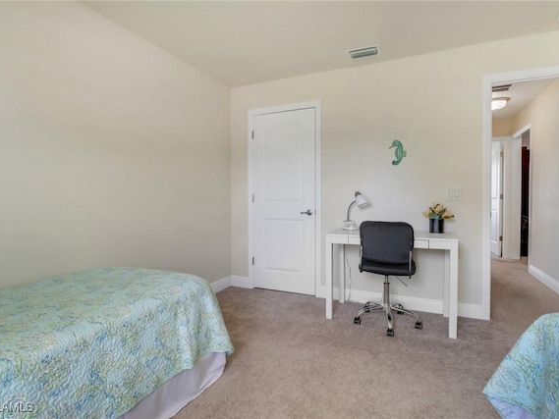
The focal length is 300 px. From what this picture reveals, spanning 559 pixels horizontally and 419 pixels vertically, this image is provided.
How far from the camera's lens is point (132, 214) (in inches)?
95.0

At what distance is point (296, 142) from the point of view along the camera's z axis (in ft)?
11.0

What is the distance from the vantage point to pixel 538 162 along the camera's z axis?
3863mm

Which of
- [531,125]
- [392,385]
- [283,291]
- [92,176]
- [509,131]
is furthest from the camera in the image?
[509,131]

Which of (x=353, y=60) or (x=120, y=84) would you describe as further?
(x=353, y=60)

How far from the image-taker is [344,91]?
3.10 metres

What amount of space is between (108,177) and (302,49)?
1.94 metres

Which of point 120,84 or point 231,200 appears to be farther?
point 231,200

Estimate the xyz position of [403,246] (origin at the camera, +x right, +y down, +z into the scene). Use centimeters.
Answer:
(98, 30, 237)

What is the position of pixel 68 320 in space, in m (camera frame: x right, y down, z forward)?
(-0.81, 0.43, 1.15)

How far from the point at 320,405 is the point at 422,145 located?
2.33 metres

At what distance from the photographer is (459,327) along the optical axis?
97.9 inches

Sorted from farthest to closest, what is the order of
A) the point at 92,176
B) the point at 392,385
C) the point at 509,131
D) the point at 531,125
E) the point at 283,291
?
the point at 509,131 → the point at 531,125 → the point at 283,291 → the point at 92,176 → the point at 392,385

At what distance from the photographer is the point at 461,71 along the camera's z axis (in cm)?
266

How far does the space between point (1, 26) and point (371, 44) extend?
99.7 inches

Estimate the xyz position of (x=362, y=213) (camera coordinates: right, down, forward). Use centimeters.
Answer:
(84, 4, 306)

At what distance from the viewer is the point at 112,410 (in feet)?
3.83

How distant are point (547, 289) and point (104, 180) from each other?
15.4 ft

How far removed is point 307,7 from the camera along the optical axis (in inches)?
81.3

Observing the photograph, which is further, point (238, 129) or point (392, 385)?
point (238, 129)

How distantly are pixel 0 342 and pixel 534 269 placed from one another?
17.5 ft

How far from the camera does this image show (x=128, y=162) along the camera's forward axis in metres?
2.37

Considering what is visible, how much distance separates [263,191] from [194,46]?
1617 mm
